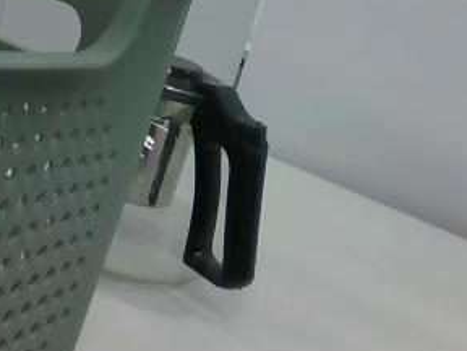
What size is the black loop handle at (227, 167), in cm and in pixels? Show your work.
True span ≈ 10.8 cm
Edge pixels: (220, 286), (232, 88)
Span in the image = √((232 − 220)² + (286 − 88)²) = 198 px
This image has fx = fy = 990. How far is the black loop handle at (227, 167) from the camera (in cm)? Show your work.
Distance = focal length × true span / span in the image = 990 × 10.8 / 198 = 54.0 cm
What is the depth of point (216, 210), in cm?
55.6
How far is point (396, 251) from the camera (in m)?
0.77
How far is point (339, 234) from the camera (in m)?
0.76
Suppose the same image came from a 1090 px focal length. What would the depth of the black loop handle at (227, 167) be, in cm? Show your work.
Distance = focal length × true span / span in the image = 1090 × 10.8 / 198 = 59.5 cm
